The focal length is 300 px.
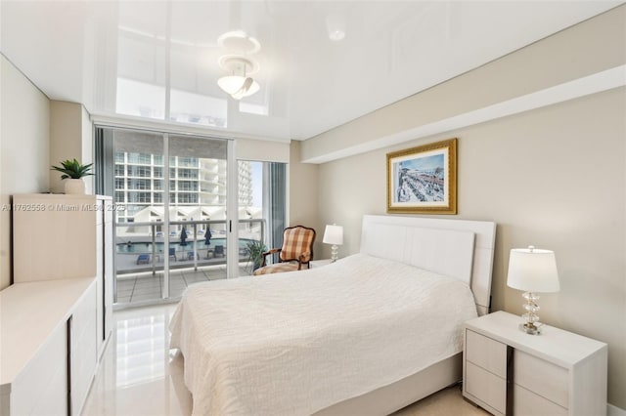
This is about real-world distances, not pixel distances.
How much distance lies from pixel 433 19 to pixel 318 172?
3.72 metres

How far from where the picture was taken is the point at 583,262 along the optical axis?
208 cm

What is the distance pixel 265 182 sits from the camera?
16.6 feet

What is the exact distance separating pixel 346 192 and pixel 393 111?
165cm

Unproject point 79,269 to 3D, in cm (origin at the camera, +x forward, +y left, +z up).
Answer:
(244, 191, -50)

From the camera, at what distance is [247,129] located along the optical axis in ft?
14.3

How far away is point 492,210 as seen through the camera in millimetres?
2662

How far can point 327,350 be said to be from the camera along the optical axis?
1.79 m

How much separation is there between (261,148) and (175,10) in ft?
10.4

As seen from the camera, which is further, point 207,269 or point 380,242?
point 207,269

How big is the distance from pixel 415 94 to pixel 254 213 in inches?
121

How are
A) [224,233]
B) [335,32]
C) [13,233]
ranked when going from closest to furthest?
1. [335,32]
2. [13,233]
3. [224,233]

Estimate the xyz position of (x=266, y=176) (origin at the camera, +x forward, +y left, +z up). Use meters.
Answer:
(5.06, 0.79, 0.54)

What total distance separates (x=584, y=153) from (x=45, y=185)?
4.64m

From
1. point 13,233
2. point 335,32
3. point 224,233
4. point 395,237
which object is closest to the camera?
point 335,32

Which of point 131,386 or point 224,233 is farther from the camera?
point 224,233

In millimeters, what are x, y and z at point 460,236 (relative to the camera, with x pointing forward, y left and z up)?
(2740, -1353, -265)

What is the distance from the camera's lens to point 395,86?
278 cm

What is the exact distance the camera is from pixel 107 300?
9.66ft

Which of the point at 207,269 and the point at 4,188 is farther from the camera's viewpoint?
the point at 207,269

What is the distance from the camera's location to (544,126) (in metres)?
2.31

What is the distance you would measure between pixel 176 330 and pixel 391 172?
2909 millimetres

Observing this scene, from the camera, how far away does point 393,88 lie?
9.27 feet
